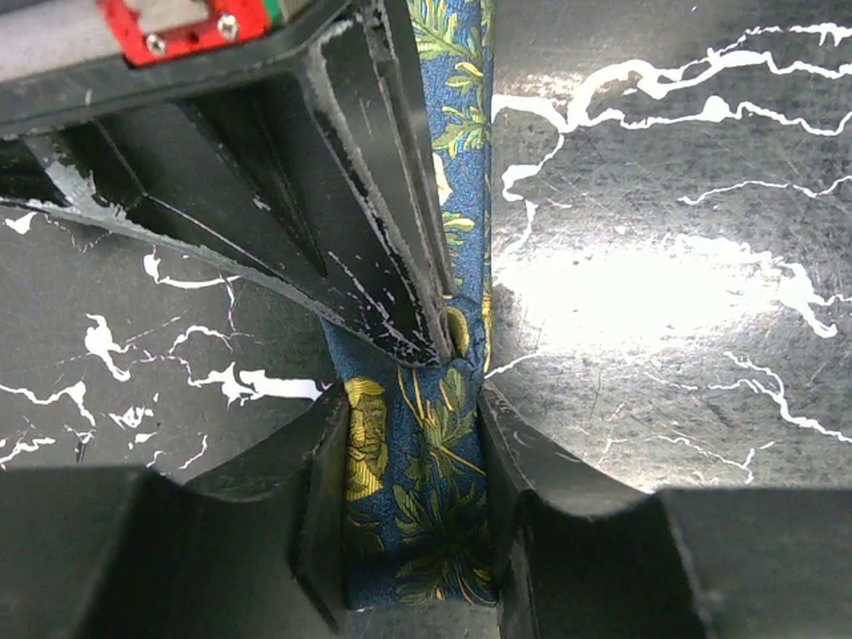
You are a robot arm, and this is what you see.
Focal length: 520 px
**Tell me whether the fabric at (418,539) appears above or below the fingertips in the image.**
below

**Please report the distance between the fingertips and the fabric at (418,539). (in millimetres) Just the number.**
45

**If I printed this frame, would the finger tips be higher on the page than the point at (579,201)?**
no

